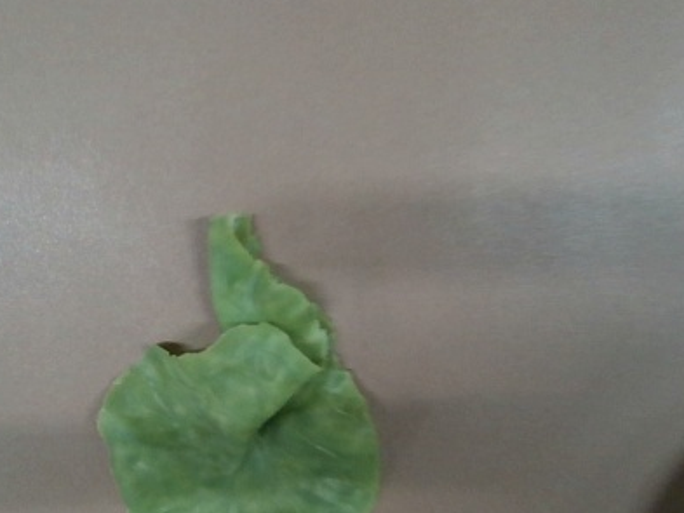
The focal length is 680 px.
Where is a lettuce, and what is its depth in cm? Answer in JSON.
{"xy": [237, 487], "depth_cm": 26.5}
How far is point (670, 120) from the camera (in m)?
0.256
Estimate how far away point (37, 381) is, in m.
0.259
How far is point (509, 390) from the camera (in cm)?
26.9
